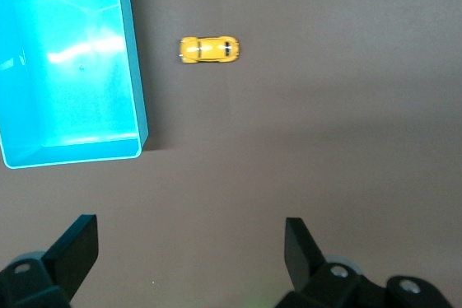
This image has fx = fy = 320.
### To grasp the yellow car, what opening width is needed?
[A] 1.9 cm
[B] 4.2 cm
[C] 2.8 cm
[D] 6.4 cm
B

### How long is the yellow car in actual size?
[A] 10.8 cm
[B] 6.1 cm
[C] 18.9 cm
[D] 3.5 cm
A

### What's the distance to the yellow car from the camera position?
[A] 57.2 cm
[B] 28.4 cm
A

### Could you estimate how far the turquoise bin is from the camera?
[A] 59.8 cm
[B] 40.9 cm
A

